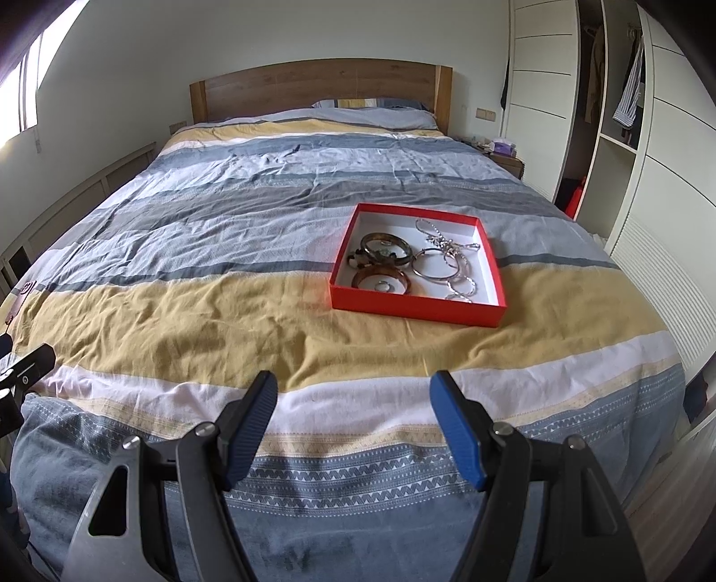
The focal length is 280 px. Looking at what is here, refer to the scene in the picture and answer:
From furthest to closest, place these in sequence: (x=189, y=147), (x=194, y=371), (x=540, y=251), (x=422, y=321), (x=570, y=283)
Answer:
(x=189, y=147), (x=540, y=251), (x=570, y=283), (x=422, y=321), (x=194, y=371)

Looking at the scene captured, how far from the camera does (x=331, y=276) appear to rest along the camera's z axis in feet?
1.017

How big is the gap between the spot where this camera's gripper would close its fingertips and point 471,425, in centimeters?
6.5

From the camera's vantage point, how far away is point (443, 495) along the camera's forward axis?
0.153m

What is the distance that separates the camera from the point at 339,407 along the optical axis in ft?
0.735

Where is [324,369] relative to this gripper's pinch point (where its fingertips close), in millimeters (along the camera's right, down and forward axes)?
(-31, 30, 134)

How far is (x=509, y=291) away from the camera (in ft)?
1.096

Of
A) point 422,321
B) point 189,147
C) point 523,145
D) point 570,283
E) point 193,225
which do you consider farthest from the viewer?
point 523,145

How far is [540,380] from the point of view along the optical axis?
0.234 m

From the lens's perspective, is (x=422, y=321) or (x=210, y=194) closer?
(x=422, y=321)

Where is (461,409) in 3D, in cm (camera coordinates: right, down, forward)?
(3.7, 3.7, 8.4)

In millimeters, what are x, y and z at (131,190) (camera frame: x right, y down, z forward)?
(-870, -431, 744)

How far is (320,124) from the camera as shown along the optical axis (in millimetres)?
1267

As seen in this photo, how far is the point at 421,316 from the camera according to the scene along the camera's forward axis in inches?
12.06

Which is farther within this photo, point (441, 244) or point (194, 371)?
point (441, 244)

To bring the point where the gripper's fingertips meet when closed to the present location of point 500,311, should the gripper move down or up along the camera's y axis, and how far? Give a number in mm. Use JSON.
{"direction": "up", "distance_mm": 25}

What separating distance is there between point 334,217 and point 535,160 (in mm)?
1687

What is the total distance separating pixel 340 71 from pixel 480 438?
2.032 metres

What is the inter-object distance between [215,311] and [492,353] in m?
0.323

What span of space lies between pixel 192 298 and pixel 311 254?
18.1cm

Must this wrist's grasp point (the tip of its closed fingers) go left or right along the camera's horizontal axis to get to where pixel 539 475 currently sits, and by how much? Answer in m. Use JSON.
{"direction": "right", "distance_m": 0.055}

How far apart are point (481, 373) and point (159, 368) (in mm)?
332

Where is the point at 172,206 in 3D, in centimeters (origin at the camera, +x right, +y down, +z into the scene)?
(-46.9, -24.4, 56.7)

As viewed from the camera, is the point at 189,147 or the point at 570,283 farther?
the point at 189,147

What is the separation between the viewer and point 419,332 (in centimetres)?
29.6

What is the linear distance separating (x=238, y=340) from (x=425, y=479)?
0.224 meters

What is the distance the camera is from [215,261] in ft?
1.255
